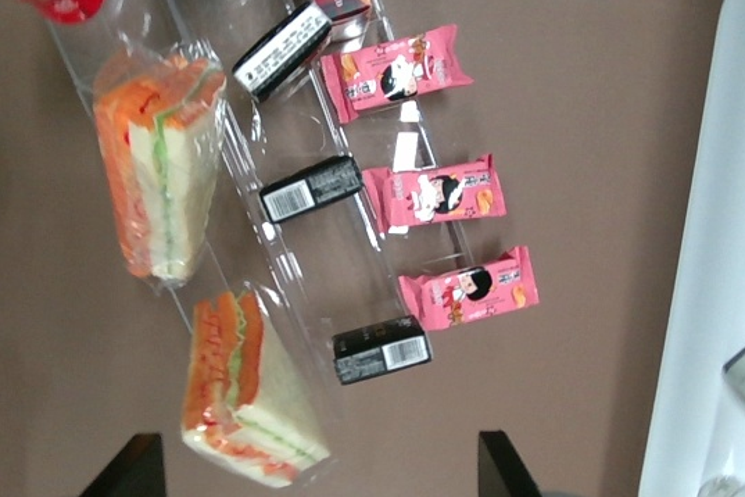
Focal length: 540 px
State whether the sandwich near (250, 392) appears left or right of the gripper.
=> Left, I think.
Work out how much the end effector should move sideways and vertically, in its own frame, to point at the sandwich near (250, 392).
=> The gripper should go 0.051 metres to the left and 0.040 metres down.
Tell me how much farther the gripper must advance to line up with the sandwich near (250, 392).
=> 0.133 metres from the fingertips.
